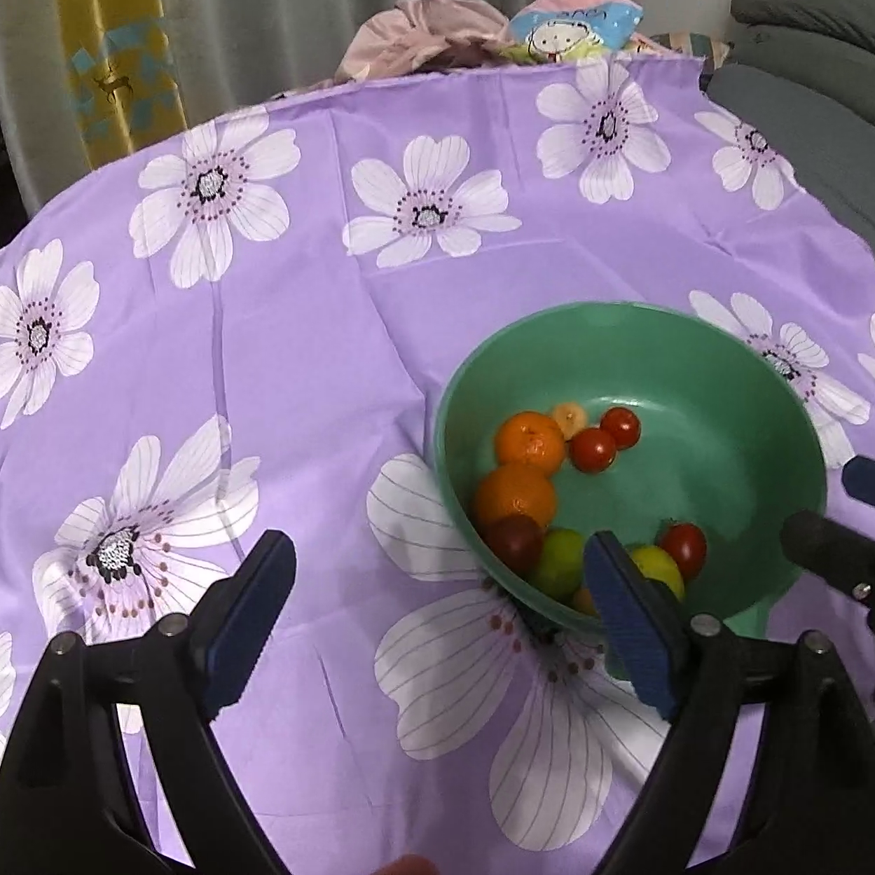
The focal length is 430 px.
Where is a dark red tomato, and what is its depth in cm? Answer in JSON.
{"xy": [592, 447], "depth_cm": 25.1}
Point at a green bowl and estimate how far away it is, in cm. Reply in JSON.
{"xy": [724, 456], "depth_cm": 24.4}
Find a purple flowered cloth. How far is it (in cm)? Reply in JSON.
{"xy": [218, 345], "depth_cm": 39.4}
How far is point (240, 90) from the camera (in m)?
0.66
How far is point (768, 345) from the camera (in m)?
0.35
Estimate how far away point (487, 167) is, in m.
0.54
